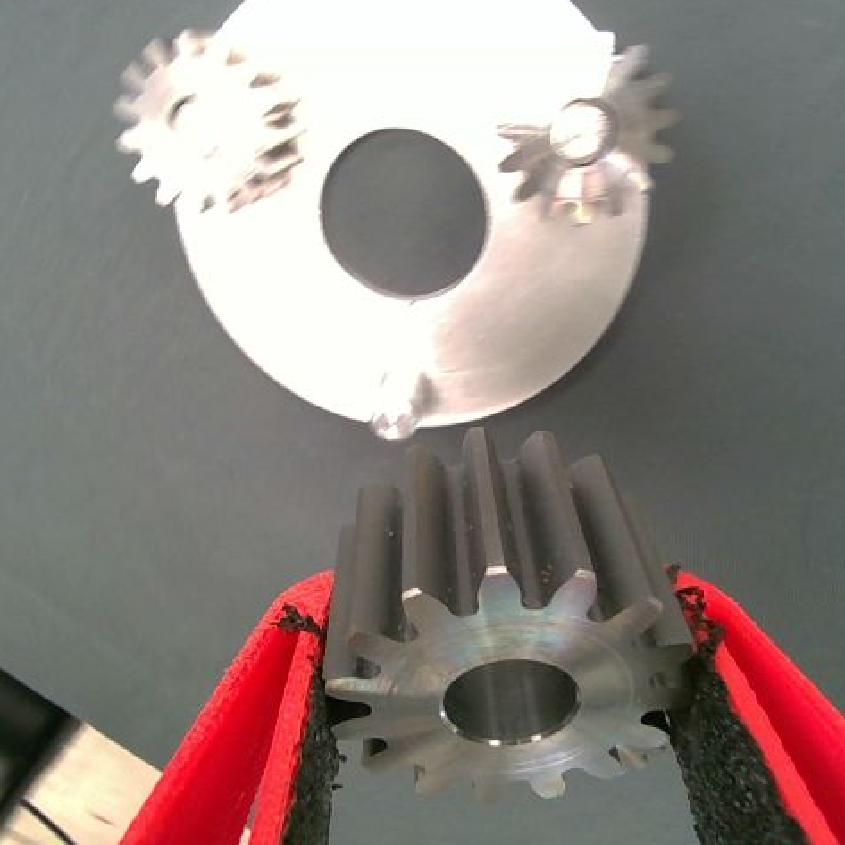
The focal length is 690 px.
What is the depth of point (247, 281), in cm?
21.1
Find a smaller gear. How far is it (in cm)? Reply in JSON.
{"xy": [499, 613], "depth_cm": 7.1}
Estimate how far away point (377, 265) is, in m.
0.21
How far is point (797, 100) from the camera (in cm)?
17.9
